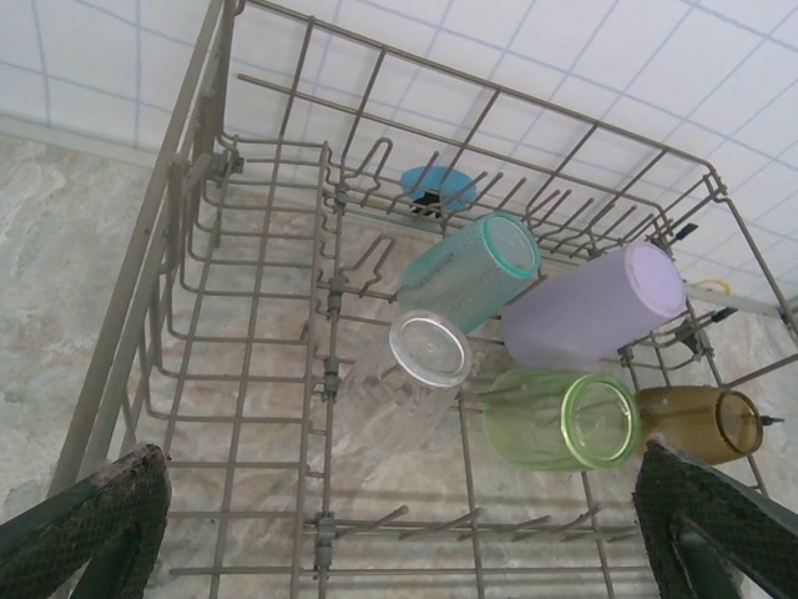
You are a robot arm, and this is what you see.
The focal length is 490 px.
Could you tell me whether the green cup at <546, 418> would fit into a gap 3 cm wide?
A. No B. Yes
A
